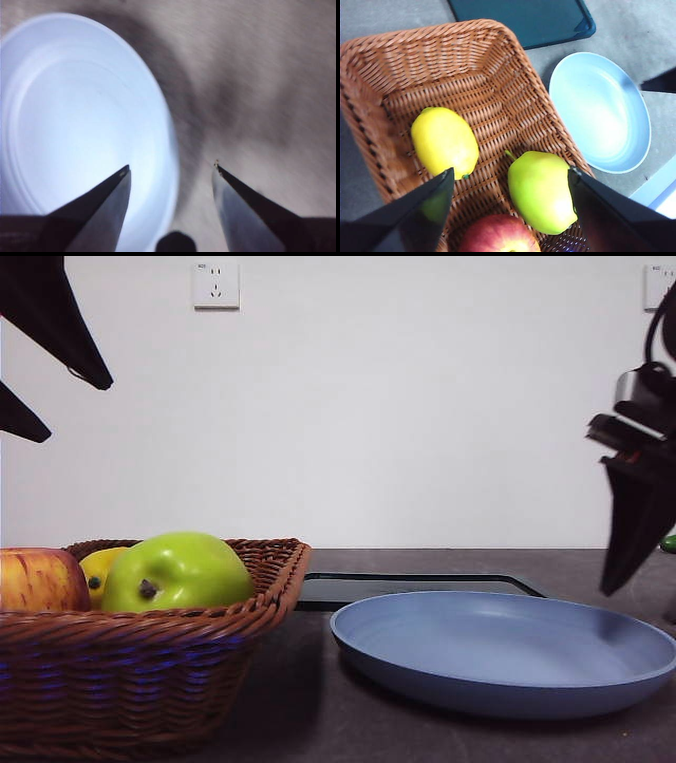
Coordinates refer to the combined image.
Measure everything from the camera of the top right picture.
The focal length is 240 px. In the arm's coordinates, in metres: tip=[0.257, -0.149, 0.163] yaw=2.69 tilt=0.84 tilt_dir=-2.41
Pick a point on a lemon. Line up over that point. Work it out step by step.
Lemon: pixel (444, 142)
Spot straight below the gripper: (460, 201)
Error right in the picture ~ -0.029 m
Error up in the picture ~ 0.045 m
Picture right, in the arm's axes = (cos(yaw), sin(yaw)) = (cos(2.69), sin(2.69)) = (-0.900, 0.436)
Picture up, in the arm's axes = (-sin(yaw), cos(yaw)) = (-0.436, -0.900)
Move = error right * picture right + error up * picture up = -0.029 * (-0.900, 0.436) + 0.045 * (-0.436, -0.900) = (0.006, -0.053) m
Target = tip + move = (0.257, -0.149) + (0.006, -0.053) = (0.263, -0.202) m
Distance to move = sqrt(0.006**2 + (-0.053)**2) = 0.053 m
Lined up before the move (within 0.02 m)? 0.053 >= 0.02, so no
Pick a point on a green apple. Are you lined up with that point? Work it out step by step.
Green apple: pixel (540, 191)
Spot straight below the gripper: (460, 201)
Error right in the picture ~ 0.067 m
Error up in the picture ~ 0.005 m
Picture right, in the arm's axes = (cos(yaw), sin(yaw)) = (cos(2.69), sin(2.69)) = (-0.900, 0.436)
Picture up, in the arm's axes = (-sin(yaw), cos(yaw)) = (-0.436, -0.900)
Move = error right * picture right + error up * picture up = 0.067 * (-0.900, 0.436) + 0.005 * (-0.436, -0.900) = (-0.062, 0.025) m
Target = tip + move = (0.257, -0.149) + (-0.062, 0.025) = (0.195, -0.124) m
Distance to move = sqrt((-0.062)**2 + 0.025**2) = 0.067 m
Lined up (within 0.02 m)? 0.067 >= 0.02, so no
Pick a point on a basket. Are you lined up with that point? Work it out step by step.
Basket: pixel (498, 69)
Spot straight below the gripper: (460, 201)
Error right in the picture ~ 0.031 m
Error up in the picture ~ 0.164 m
Picture right, in the arm's axes = (cos(yaw), sin(yaw)) = (cos(2.69), sin(2.69)) = (-0.900, 0.436)
Picture up, in the arm's axes = (-sin(yaw), cos(yaw)) = (-0.436, -0.900)
Move = error right * picture right + error up * picture up = 0.031 * (-0.900, 0.436) + 0.164 * (-0.436, -0.900) = (-0.099, -0.134) m
Target = tip + move = (0.257, -0.149) + (-0.099, -0.134) = (0.158, -0.283) m
Distance to move = sqrt((-0.099)**2 + (-0.134)**2) = 0.167 m
Lined up (within 0.02 m)? 0.167 >= 0.02, so no
